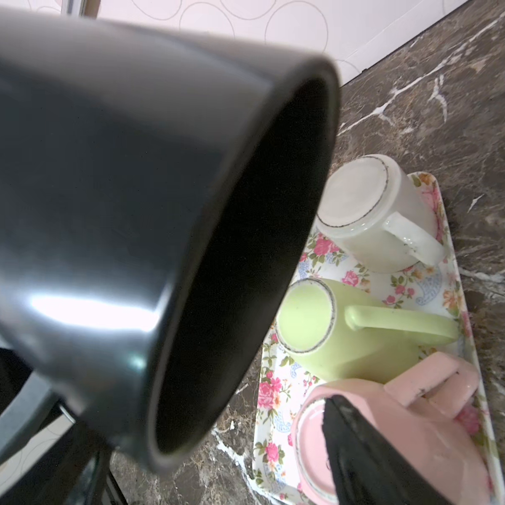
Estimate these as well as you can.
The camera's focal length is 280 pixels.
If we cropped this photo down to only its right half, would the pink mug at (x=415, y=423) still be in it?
yes

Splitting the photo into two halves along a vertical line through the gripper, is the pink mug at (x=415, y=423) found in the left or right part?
right

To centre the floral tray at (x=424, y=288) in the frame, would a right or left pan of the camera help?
right

